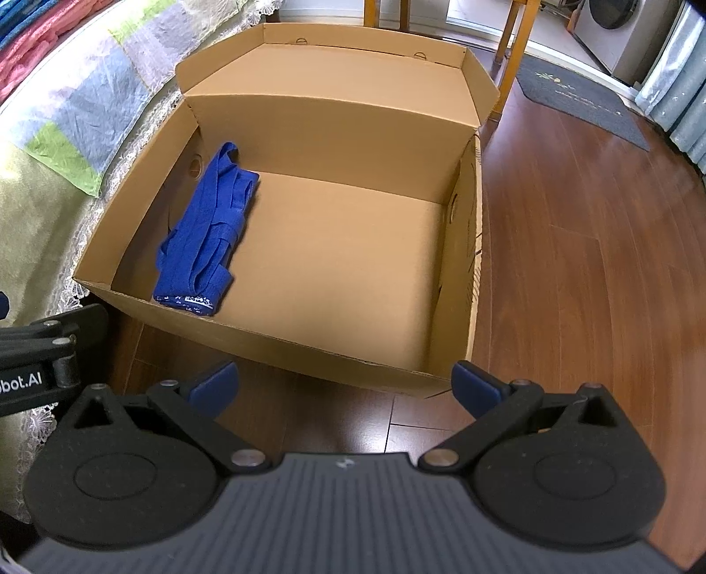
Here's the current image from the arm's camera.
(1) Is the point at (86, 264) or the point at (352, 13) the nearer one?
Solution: the point at (86, 264)
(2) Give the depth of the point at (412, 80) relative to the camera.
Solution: about 0.284 m
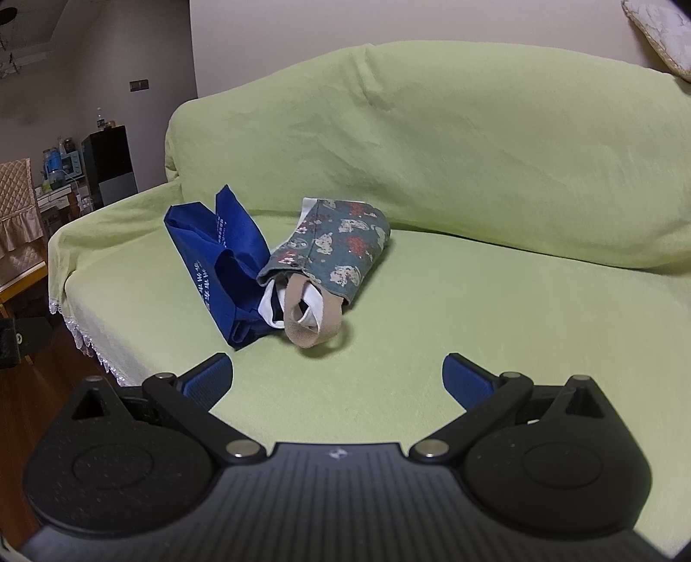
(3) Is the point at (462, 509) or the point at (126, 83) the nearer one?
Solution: the point at (462, 509)
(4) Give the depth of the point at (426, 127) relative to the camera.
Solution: about 0.512 m
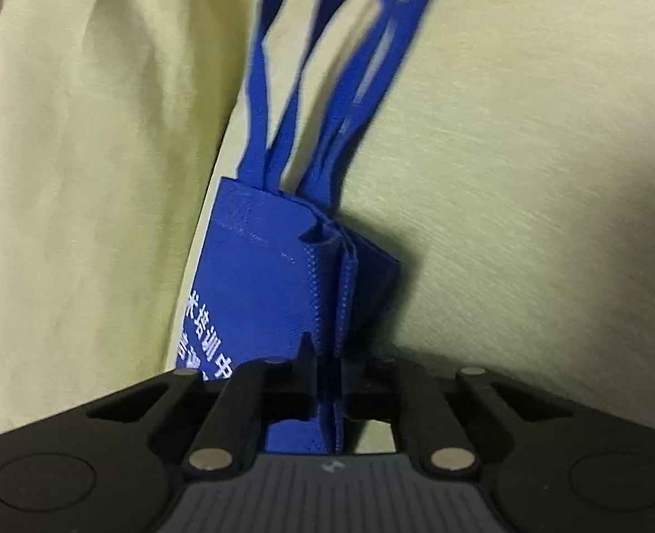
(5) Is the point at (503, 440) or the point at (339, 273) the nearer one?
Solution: the point at (503, 440)
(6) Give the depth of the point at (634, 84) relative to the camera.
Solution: about 0.088 m
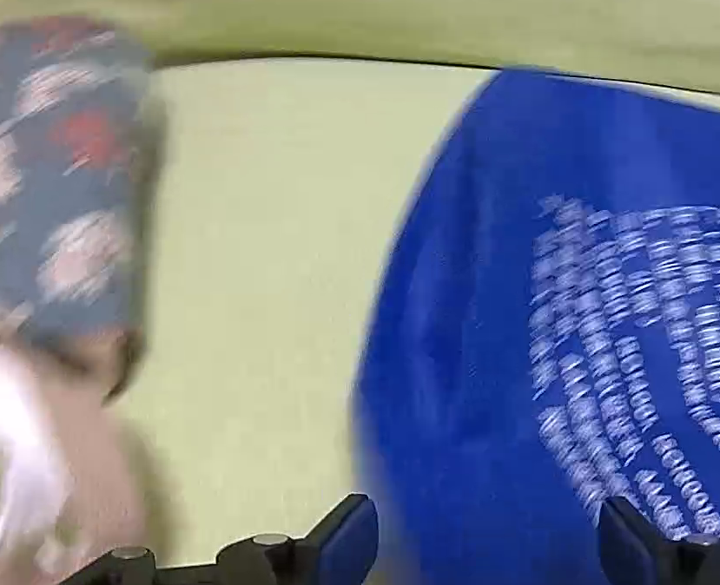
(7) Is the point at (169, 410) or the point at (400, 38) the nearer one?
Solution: the point at (169, 410)
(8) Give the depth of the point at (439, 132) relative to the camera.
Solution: about 0.384 m
